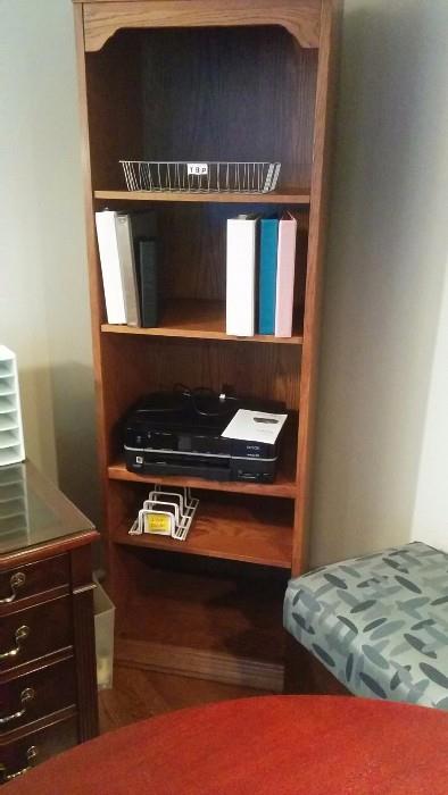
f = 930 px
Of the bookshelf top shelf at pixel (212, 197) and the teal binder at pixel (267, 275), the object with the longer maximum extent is the bookshelf top shelf.
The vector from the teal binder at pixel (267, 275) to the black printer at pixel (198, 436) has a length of 0.5 meters.
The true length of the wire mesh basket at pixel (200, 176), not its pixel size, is 0.4 meters.
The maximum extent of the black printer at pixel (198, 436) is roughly 0.4 meters.
